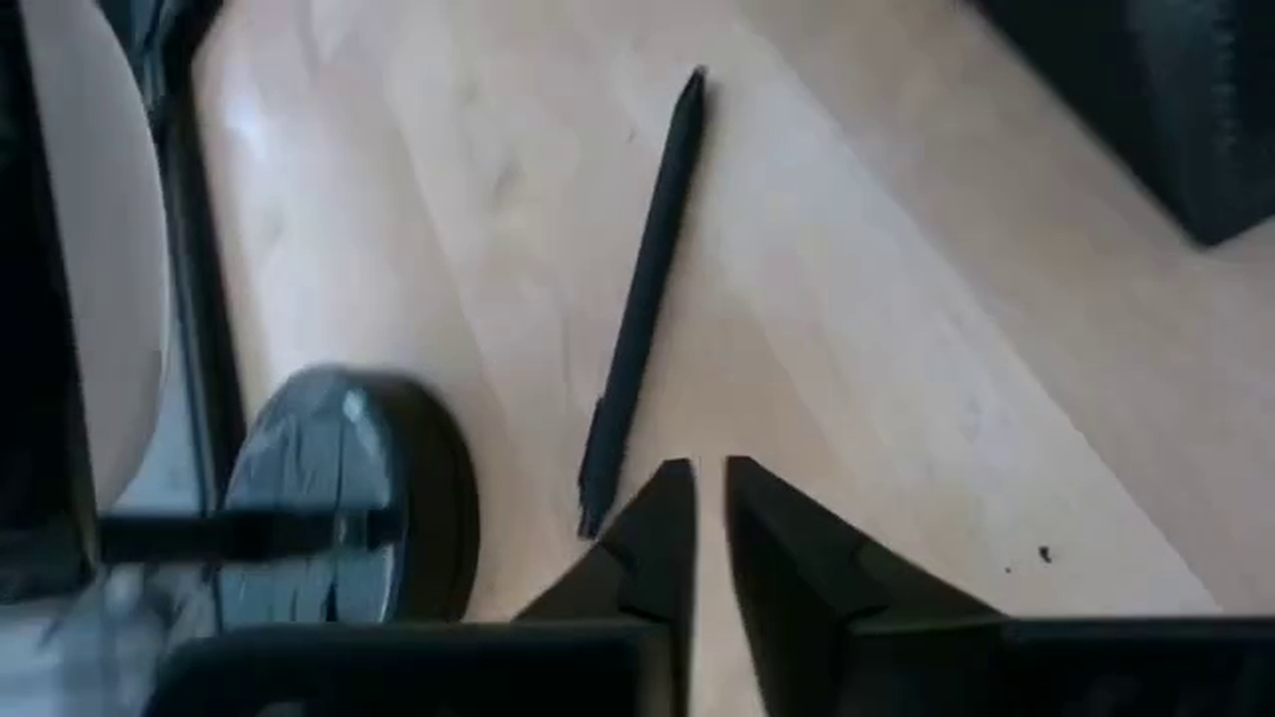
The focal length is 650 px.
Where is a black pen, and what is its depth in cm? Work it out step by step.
Pixel: (618, 405)
Edges: (584, 537), (698, 68)
Span in pixels = sqrt((698 - 584)^2 + (537 - 68)^2) = 483 px
True span ≈ 14.8 cm
Depth = focal length * true span / span in pixels = 650 * 14.8 / 483 = 19.9 cm
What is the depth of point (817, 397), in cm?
16.5
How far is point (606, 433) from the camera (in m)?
0.194
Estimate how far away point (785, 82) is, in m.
0.184
